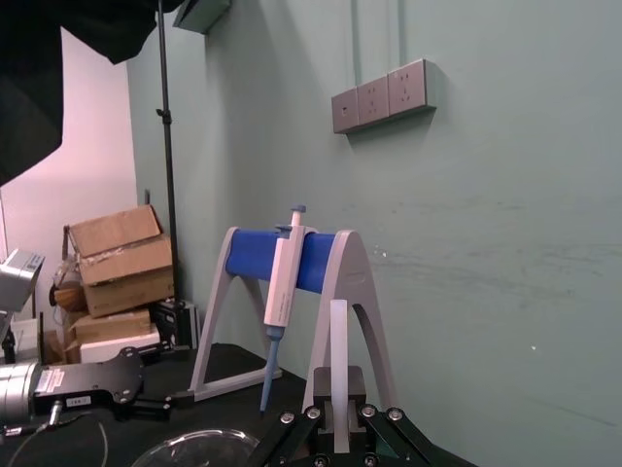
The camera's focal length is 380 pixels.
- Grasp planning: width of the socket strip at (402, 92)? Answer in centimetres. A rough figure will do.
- Looks like 9cm.
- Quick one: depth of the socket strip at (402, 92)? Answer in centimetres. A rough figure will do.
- It's 74cm away.
